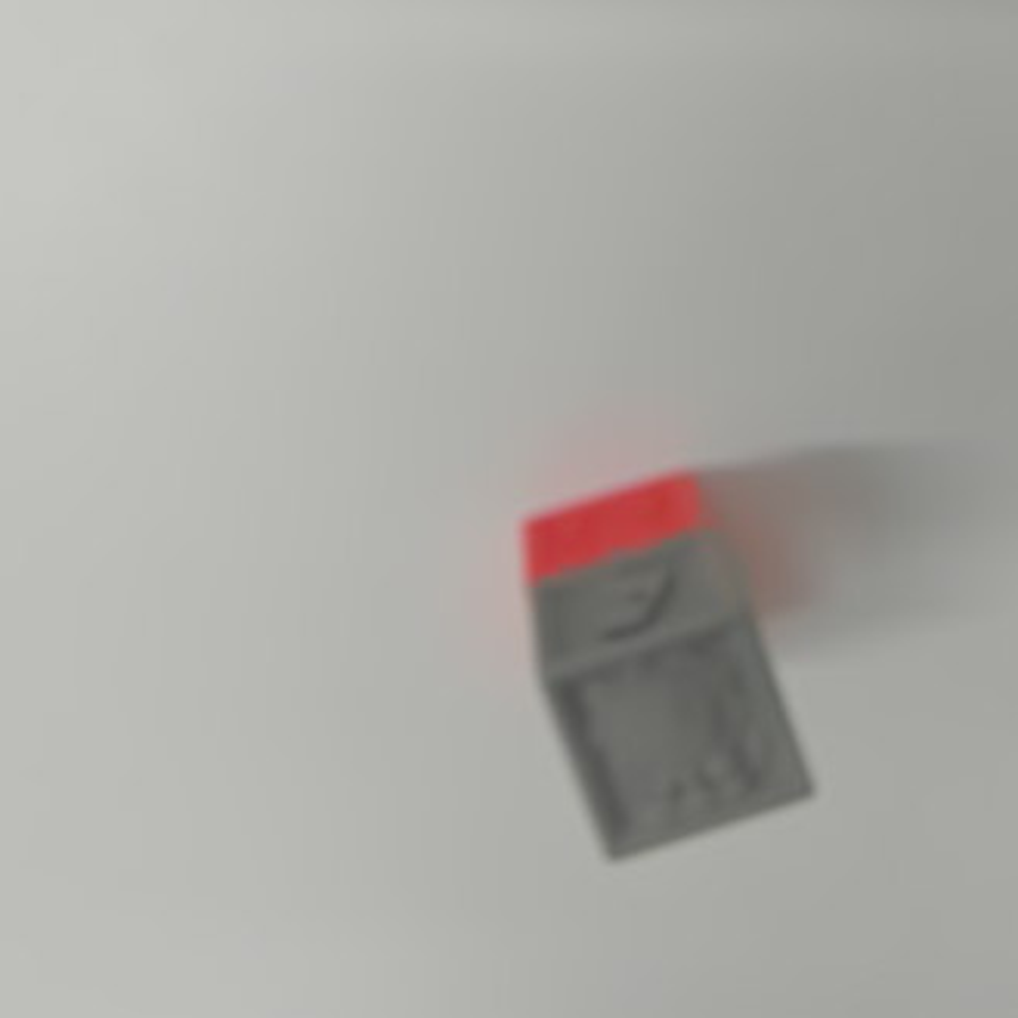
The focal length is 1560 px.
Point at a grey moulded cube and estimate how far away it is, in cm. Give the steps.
Pixel: (645, 638)
Edge pixels: (616, 556), (710, 828)
Size in the image = sqrt((710 - 616)**2 + (828 - 556)**2) = 288 px
Physical size ~ 7.3 cm
Depth = focal length * physical size / size in the image = 1560 * 7.3 / 288 = 39.5 cm
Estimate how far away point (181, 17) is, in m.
0.445
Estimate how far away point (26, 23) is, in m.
0.446
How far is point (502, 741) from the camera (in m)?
0.495
